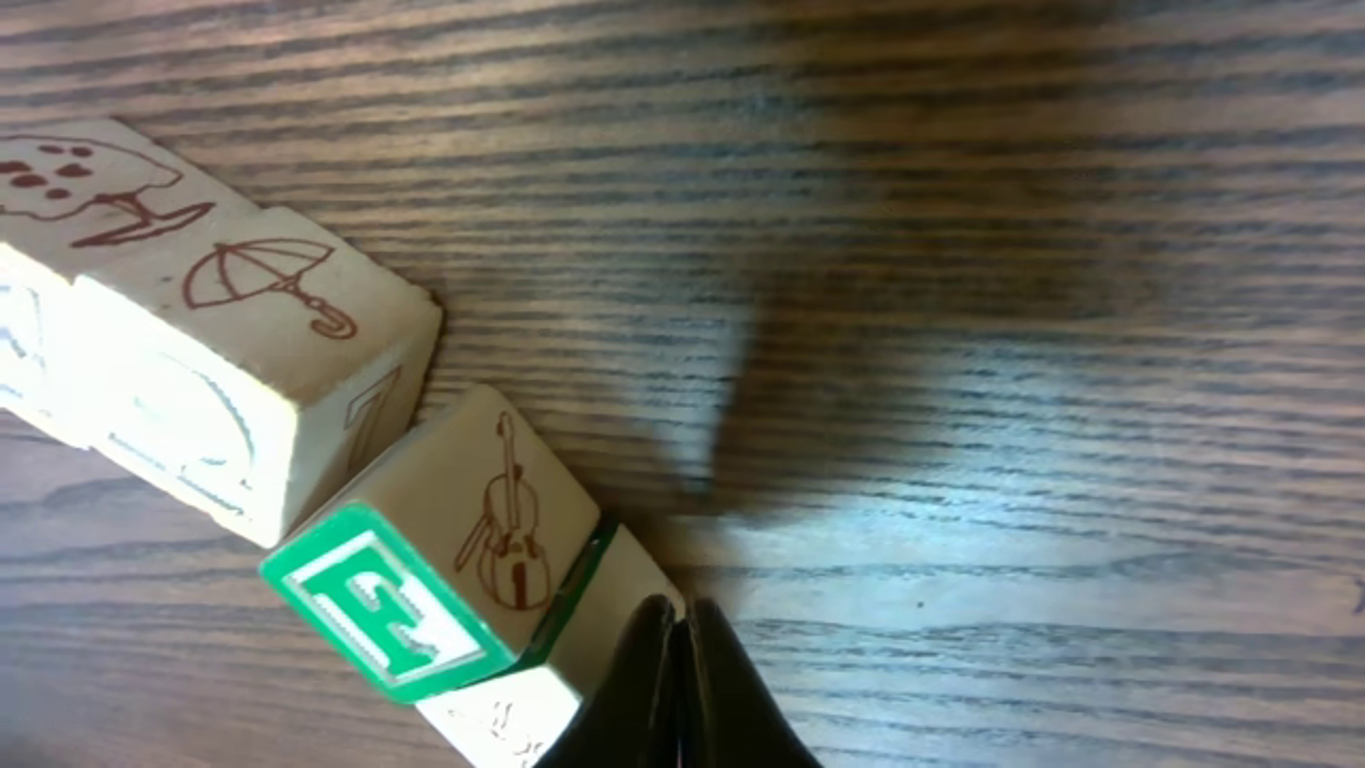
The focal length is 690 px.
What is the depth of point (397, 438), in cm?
10.9
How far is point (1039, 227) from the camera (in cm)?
7.5
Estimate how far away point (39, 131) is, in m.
0.094
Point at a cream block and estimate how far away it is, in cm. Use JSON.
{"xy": [107, 199], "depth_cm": 9.0}
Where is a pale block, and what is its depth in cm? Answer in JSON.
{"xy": [259, 340], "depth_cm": 8.1}
